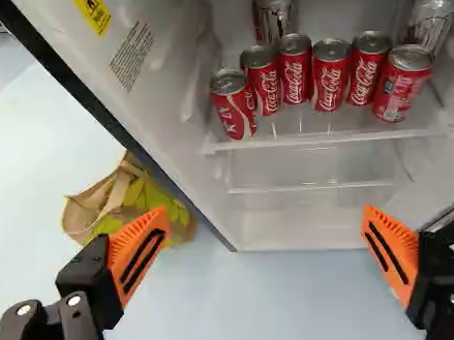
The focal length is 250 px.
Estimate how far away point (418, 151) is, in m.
0.475
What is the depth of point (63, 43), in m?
0.170
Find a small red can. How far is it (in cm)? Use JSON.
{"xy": [372, 43], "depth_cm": 34.6}
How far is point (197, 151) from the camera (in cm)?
38.3
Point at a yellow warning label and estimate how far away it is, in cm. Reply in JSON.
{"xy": [88, 0], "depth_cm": 18.5}
